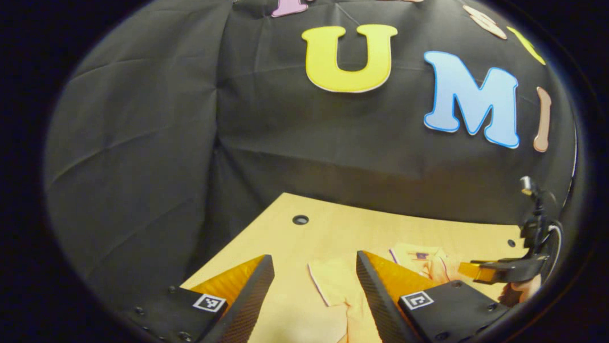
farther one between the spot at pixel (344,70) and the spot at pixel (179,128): the spot at pixel (179,128)
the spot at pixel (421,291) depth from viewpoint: 0.060 meters
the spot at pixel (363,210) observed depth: 0.657 meters
